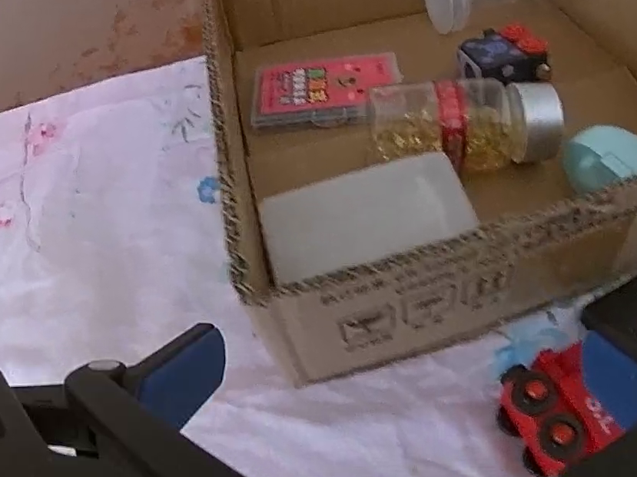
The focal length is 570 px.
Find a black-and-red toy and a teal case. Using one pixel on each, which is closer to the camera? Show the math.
Black-and-red toy: pixel (507, 51), depth ≈ 31.0 cm
Teal case: pixel (611, 158), depth ≈ 26.8 cm
Compare the depths: 26.8 < 31.0
Answer: teal case
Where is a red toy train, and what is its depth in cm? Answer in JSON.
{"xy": [553, 421], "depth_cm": 19.7}
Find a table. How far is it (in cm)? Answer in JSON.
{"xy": [50, 16], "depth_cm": 45.9}
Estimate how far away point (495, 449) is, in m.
0.214
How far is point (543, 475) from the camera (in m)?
0.204
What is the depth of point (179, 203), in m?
0.300
